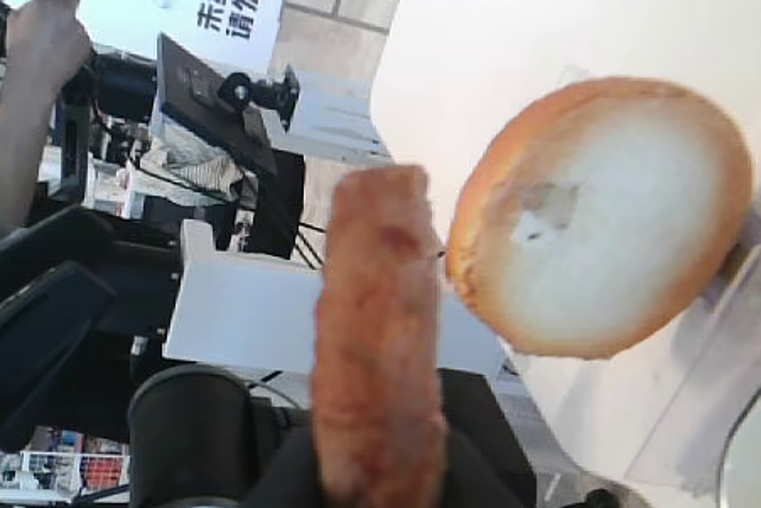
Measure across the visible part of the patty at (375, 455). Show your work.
Real size ≈ 1.5 cm
Opposite edges: (318, 456), (445, 454)
Apparent size = √((445 - 318)² + (456 - 454)²) = 127 px
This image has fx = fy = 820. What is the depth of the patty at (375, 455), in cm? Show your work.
Depth = focal length · real size / apparent size = 820 · 1.5 / 127 = 9.7 cm
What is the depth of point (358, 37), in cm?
295.4
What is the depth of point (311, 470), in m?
0.102
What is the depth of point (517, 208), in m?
0.244
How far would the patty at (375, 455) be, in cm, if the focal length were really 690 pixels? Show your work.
Depth = focal length · real size / apparent size = 690 · 1.5 / 127 = 8.1 cm
